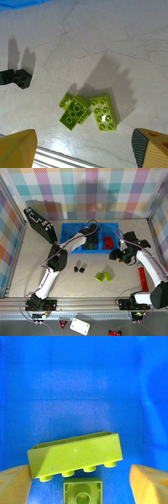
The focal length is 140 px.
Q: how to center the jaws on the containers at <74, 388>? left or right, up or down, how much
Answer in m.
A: Left: 0.005 m, up: 0.043 m
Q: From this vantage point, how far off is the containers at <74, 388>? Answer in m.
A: Approximately 0.127 m
